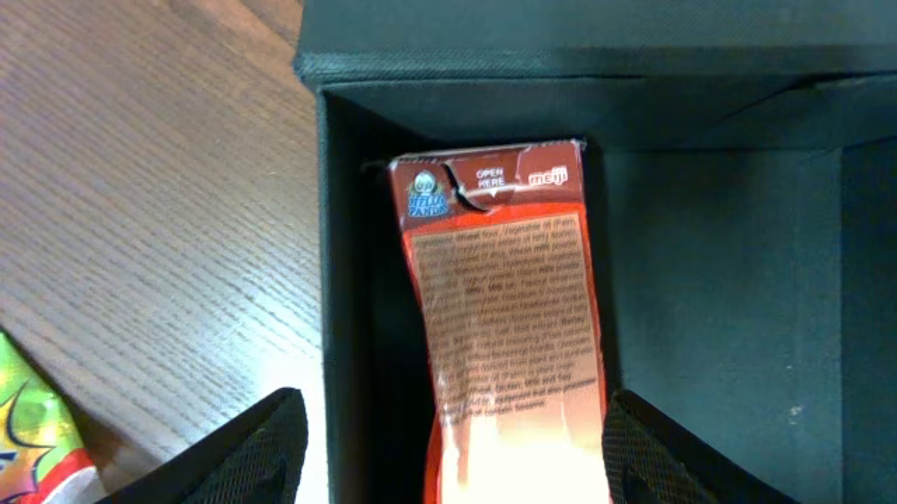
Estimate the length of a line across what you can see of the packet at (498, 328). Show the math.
Physical size: about 5.3 cm
Edge pixels: (426, 335), (598, 320)
Size in pixels = sqrt((598 - 426)^2 + (335 - 320)^2) = 173 px
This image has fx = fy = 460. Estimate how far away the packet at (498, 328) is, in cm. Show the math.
Depth = focal length * physical size / size in pixels = 460 * 5.3 / 173 = 14.1 cm
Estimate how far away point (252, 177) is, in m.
0.179
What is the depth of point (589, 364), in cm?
13.9
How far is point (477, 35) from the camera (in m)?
0.102
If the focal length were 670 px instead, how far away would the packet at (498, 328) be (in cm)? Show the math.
Depth = focal length * physical size / size in pixels = 670 * 5.3 / 173 = 20.5 cm
